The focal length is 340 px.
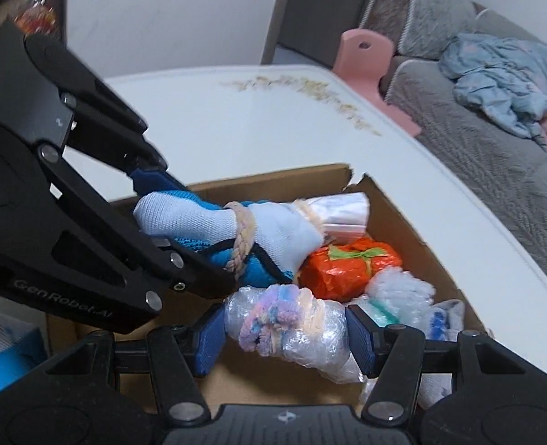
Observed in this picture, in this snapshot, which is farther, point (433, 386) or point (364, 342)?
point (433, 386)

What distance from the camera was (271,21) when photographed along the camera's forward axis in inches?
47.32

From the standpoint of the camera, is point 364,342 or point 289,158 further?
point 289,158

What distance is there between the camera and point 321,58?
1.87m

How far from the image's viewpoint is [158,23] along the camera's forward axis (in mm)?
995

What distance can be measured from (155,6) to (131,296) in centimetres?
118.9

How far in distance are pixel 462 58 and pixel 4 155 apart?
1.26 m

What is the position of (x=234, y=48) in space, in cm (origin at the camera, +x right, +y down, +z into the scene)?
(-15.6, -69.0, 121.8)

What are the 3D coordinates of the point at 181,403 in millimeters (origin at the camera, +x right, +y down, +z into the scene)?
(-18, 36, 59)

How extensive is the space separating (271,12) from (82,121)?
1298 mm

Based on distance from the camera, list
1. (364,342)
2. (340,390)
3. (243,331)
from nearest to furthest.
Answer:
(364,342) < (243,331) < (340,390)

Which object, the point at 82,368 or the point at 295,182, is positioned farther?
the point at 295,182

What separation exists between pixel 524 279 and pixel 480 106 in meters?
0.78

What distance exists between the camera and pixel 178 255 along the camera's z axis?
0.446ft

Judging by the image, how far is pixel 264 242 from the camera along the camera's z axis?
18.6cm

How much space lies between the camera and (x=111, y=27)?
917 mm

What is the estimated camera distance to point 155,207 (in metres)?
0.16

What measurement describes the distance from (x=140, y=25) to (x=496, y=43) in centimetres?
128.2

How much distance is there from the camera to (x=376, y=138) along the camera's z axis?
398 millimetres

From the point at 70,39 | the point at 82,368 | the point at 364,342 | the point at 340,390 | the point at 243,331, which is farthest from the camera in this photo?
the point at 70,39

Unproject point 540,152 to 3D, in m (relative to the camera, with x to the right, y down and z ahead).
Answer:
(0.818, -0.228, 0.796)

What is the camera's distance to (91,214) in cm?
10.2

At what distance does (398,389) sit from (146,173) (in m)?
0.16
